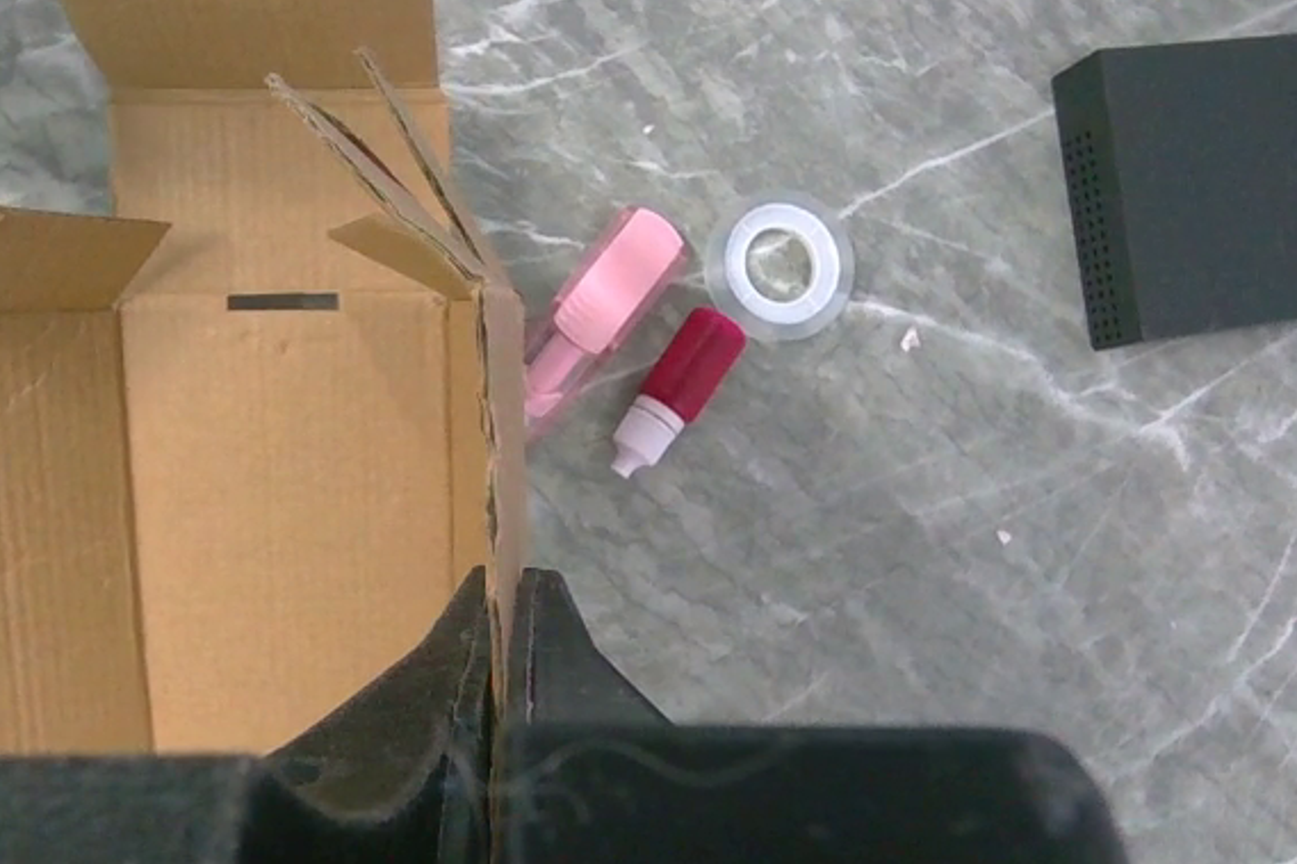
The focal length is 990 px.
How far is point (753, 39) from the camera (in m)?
0.333
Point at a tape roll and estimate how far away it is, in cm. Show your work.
Position in the image: (778, 318)
Edges: (720, 309), (840, 229)
Size in the image = √((840 − 720)² + (309 − 229)²) = 144 px
True size ≈ 4.8 cm
Depth = focal length × true size ÷ size in the image = 990 × 4.8 ÷ 144 = 33.0 cm
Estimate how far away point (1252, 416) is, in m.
0.364
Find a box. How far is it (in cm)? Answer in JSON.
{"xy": [229, 356], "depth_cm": 26.7}
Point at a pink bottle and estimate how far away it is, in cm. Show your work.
Position in the image: (637, 256)
Edges: (560, 294), (619, 344)
Size in the image = √((619 − 560)² + (344 − 294)²) = 77 px
True size ≈ 2.4 cm
Depth = focal length × true size ÷ size in the image = 990 × 2.4 ÷ 77 = 30.9 cm
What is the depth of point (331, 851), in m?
0.043
